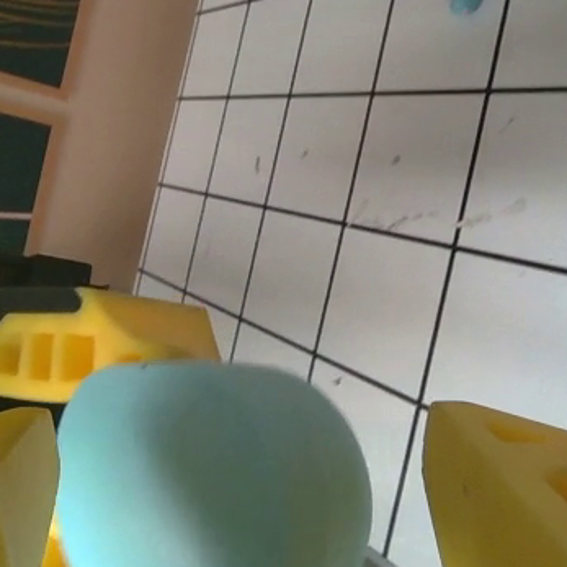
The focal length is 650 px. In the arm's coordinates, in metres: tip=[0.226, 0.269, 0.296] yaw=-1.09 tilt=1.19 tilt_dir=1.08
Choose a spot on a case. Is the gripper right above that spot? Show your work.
Case: at (213, 479)
Going straight down, the gripper lands at: (239, 437)
Offset right in the image ≈ -0.002 m
Offset up in the image ≈ -0.006 m
Image right, in the arm's axes = (cos(yaw), sin(yaw)) = (cos(-1.09), sin(-1.09)) = (0.462, -0.887)
Image up, in the arm's axes = (-sin(yaw), cos(yaw)) = (0.887, 0.462)
Move = offset right * image right + offset up * image up = -0.002 * (0.462, -0.887) + (-0.006) * (0.887, 0.462) = (-0.006, -0.001) m
Goal = tip + move = (0.226, 0.269) + (-0.006, -0.001) = (0.220, 0.268) m
Distance to move = sqrt((-0.006)^2 + (-0.001)^2) = 0.006 m
Lined up (within 0.02 m)? 0.006 < 0.02, so yes
